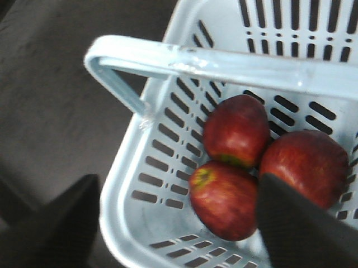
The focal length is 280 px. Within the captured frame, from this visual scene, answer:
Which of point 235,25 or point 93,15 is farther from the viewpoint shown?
point 93,15

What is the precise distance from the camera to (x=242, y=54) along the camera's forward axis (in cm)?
12.1

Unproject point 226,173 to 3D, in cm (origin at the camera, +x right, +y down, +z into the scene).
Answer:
(4.8, 4.6, 27.4)

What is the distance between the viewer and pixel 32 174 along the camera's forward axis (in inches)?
18.25

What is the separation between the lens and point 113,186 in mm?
226

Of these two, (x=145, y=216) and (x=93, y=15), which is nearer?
(x=145, y=216)

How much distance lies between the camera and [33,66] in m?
0.574

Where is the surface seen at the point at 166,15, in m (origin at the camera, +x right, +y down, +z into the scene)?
(-0.017, -0.200, 0.498)

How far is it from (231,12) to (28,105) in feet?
1.397

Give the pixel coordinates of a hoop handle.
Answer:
(223, 63)

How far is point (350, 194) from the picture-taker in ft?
0.853

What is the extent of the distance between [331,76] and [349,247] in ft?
0.204

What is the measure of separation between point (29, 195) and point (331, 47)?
46.2cm

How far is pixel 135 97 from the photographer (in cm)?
20.9

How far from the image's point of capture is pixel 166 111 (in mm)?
264

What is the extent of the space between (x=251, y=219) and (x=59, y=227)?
0.679 ft

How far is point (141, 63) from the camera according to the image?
0.464 feet

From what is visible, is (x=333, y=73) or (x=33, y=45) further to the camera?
(x=33, y=45)
